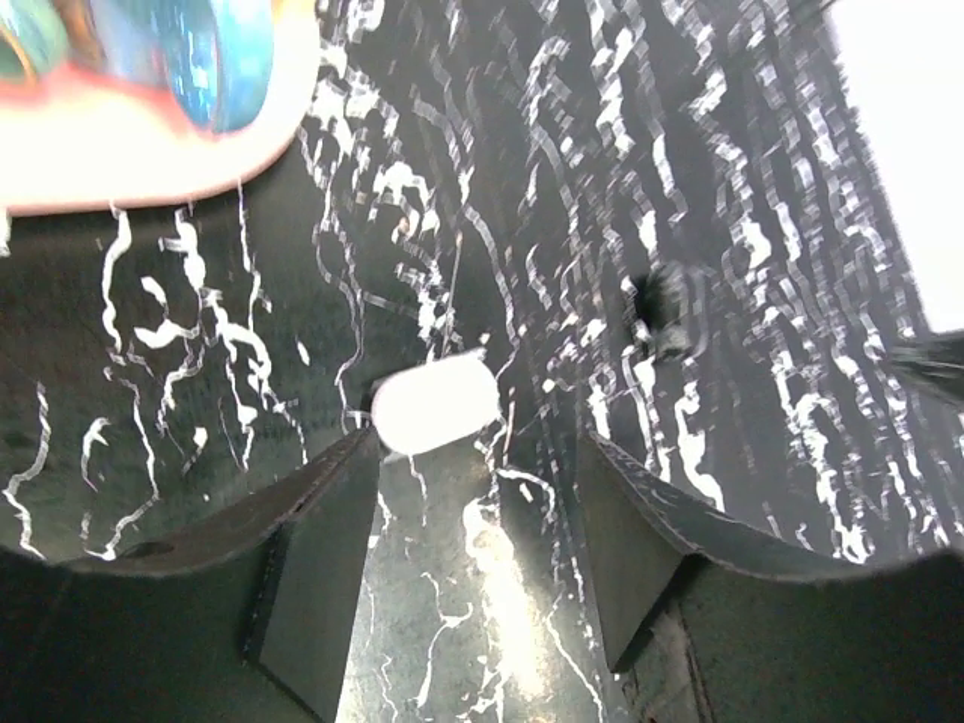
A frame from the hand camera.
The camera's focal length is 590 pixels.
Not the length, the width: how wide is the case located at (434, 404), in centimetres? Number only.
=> 4.0
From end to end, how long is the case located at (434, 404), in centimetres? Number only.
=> 6.8
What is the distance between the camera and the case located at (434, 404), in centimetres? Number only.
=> 28.8
